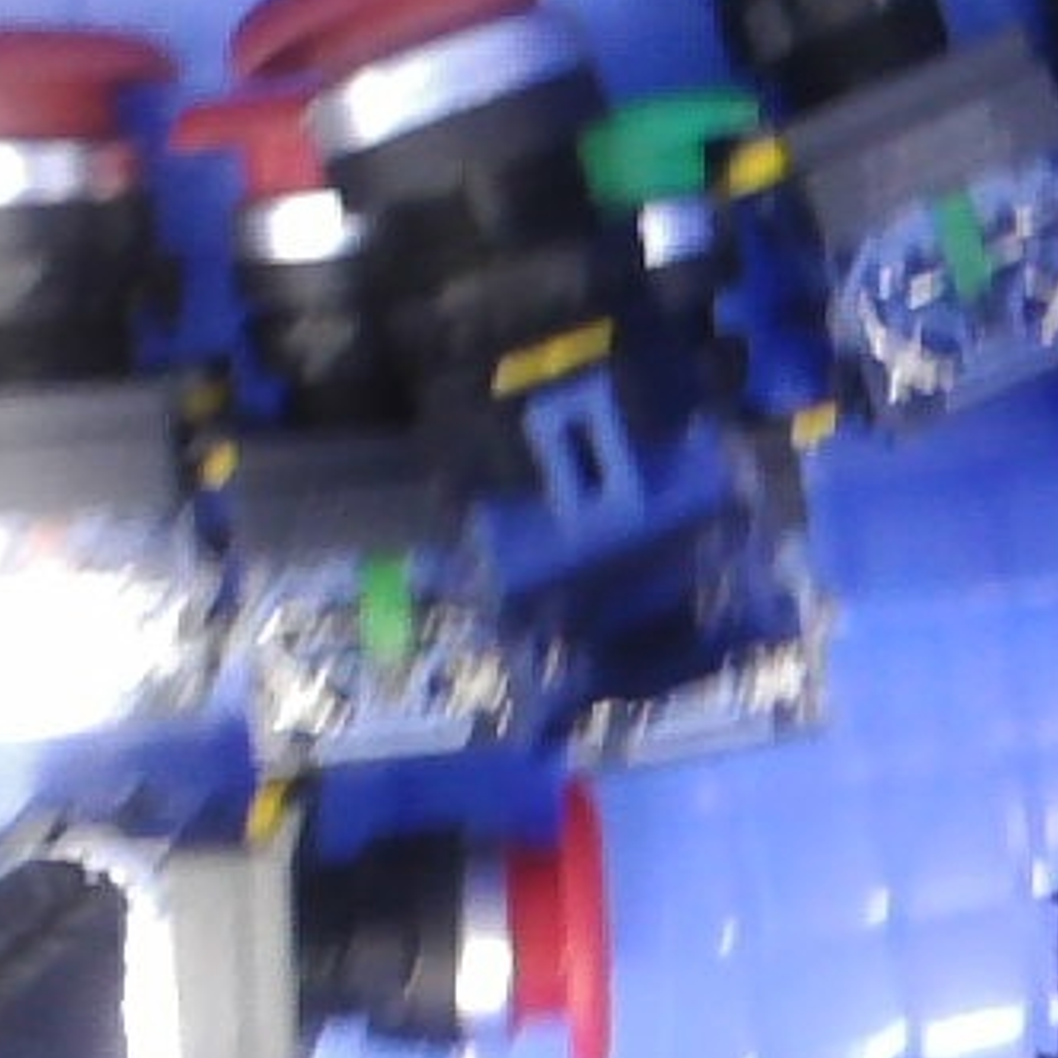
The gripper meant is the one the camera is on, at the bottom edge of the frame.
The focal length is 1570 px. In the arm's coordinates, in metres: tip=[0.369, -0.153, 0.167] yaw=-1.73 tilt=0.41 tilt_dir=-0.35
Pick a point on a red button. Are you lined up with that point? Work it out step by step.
Red button: pixel (434, 938)
Where the gripper would land: (506, 909)
Error right in the picture ≈ -0.009 m
Error up in the picture ≈ -0.003 m
Picture right, in the arm's axes = (cos(yaw), sin(yaw)) = (cos(-1.73), sin(-1.73)) = (-0.159, -0.987)
Picture up, in the arm's axes = (-sin(yaw), cos(yaw)) = (0.987, -0.159)
Move = error right * picture right + error up * picture up = -0.009 * (-0.159, -0.987) + (-0.003) * (0.987, -0.159) = (-0.002, 0.009) m
New position = tip + move = (0.369, -0.153) + (-0.002, 0.009) = (0.367, -0.144) m
Distance to move = sqrt((-0.002)^2 + 0.009^2) = 0.009 m
Lined up (within 0.02 m)? 0.009 < 0.02, so yes
